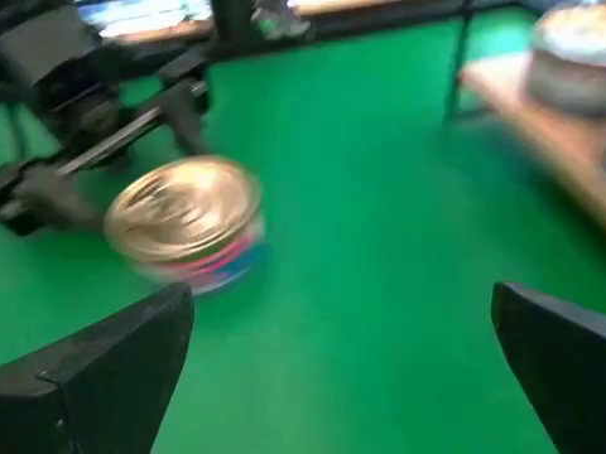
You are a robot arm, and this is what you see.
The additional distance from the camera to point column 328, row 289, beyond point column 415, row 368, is 40 millimeters.
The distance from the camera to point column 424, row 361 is 204 millimeters.
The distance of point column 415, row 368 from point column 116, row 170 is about 289 millimeters.
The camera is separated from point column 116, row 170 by 352 millimeters.
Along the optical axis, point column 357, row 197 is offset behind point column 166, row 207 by 52 millimeters.
